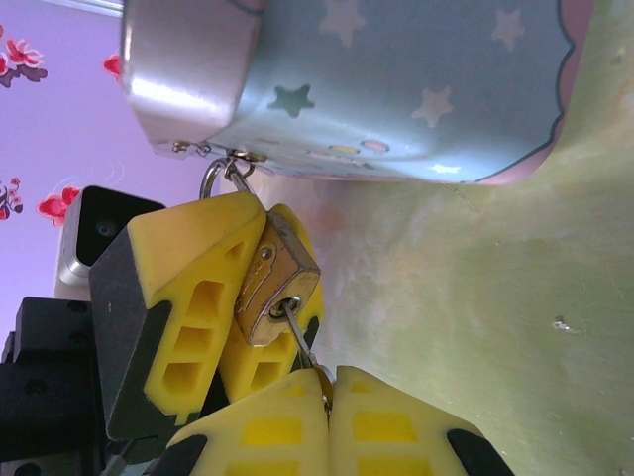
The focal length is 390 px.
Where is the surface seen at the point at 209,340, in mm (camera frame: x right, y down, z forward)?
(-31, 29, 108)

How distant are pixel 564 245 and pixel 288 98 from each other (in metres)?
0.068

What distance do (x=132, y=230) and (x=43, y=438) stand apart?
67 millimetres

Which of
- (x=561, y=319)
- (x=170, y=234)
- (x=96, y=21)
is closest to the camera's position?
(x=561, y=319)

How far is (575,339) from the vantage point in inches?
3.21

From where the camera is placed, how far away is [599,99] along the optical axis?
7.8 centimetres

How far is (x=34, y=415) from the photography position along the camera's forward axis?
11.0 cm

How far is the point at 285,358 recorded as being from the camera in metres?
0.128

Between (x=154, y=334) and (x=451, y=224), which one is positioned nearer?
(x=154, y=334)

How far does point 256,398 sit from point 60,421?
79mm

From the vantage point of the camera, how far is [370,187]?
0.167 m

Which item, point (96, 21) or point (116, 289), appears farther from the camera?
point (96, 21)

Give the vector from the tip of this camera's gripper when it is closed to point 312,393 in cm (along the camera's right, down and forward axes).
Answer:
(-0.3, -0.5, -1.5)

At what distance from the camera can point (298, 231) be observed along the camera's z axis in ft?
0.385

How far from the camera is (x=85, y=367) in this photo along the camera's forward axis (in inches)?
5.08

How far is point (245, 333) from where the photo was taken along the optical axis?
0.107 metres

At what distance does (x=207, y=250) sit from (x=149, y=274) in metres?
0.016

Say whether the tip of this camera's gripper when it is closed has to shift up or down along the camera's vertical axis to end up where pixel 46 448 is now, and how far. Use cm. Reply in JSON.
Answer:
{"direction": "down", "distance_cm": 2.5}

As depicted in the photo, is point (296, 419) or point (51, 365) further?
point (51, 365)

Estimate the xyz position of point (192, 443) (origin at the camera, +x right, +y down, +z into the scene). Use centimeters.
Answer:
(-2.0, 3.3, 6.1)

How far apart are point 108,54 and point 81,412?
2.480 ft

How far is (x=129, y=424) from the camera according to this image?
0.100m

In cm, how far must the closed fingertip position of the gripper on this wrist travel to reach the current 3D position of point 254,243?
4.3

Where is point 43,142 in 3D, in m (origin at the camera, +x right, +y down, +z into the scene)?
(-0.461, -0.160, 0.636)

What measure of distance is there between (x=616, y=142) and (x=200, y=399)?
11.9cm

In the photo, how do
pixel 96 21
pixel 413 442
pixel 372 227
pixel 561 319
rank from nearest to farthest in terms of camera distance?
pixel 413 442
pixel 561 319
pixel 372 227
pixel 96 21

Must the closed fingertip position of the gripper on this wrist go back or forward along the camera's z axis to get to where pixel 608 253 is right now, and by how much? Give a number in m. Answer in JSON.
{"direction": "back", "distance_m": 0.017}
